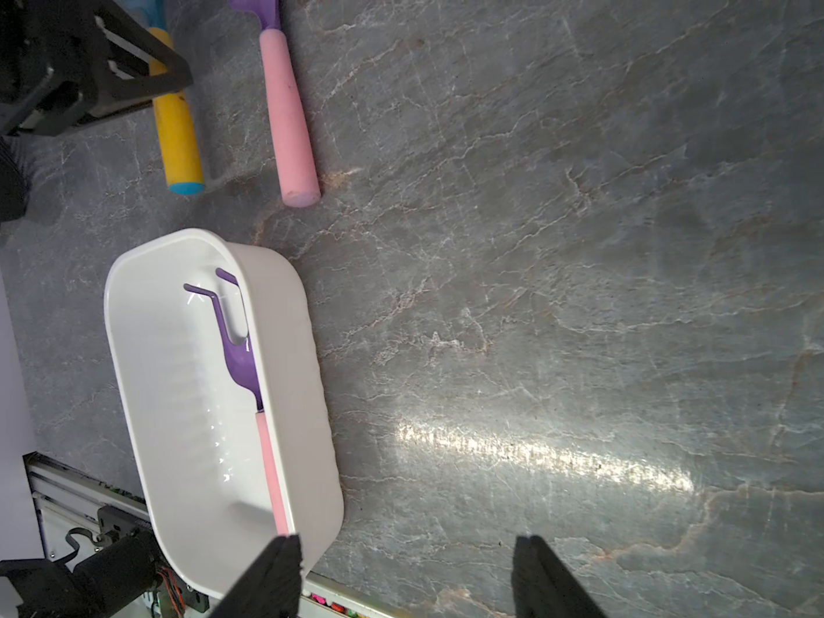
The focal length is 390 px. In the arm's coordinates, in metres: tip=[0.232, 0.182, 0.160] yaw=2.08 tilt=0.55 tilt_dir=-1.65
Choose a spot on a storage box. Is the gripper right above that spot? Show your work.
Storage box: at (179, 387)
Where the gripper would land: (522, 391)
Offset right in the image: about -0.278 m
Offset up in the image: about -0.030 m
Image right, in the arm's axes = (cos(yaw), sin(yaw)) = (cos(2.08), sin(2.08)) = (-0.487, 0.873)
Image up, in the arm's axes = (-sin(yaw), cos(yaw)) = (-0.873, -0.487)
Move = offset right * image right + offset up * image up = -0.278 * (-0.487, 0.873) + (-0.030) * (-0.873, -0.487) = (0.162, -0.228) m
Target = tip + move = (0.232, 0.182) + (0.162, -0.228) = (0.394, -0.046) m
Length of the move = sqrt(0.162^2 + (-0.228)^2) = 0.280 m
Lined up (within 0.02 m)? 0.280 >= 0.02, so no
